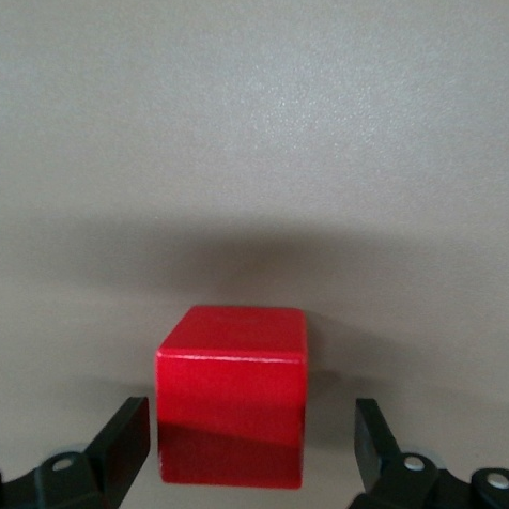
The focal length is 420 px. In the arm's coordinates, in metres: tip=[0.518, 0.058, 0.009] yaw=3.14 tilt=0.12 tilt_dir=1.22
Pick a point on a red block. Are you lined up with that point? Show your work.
Red block: at (233, 394)
Going straight down, the gripper lands at: (252, 413)
Gap right in the image ≈ -0.002 m
Gap up in the image ≈ 0.024 m
Image right, in the arm's axes = (cos(yaw), sin(yaw)) = (cos(3.14), sin(3.14)) = (-1.000, 0.002)
Image up, in the arm's axes = (-sin(yaw), cos(yaw)) = (-0.002, -1.000)
Move = gap right · image right + gap up · image up = -0.002 · (-1.000, 0.002) + 0.024 · (-0.002, -1.000) = (0.002, -0.024) m
Target = tip + move = (0.518, 0.058) + (0.002, -0.024) = (0.520, 0.034) m
Distance to move = √(0.002² + (-0.024)²) = 0.024 m
Lined up (within 0.02 m)? 0.024 ≥ 0.02, so no
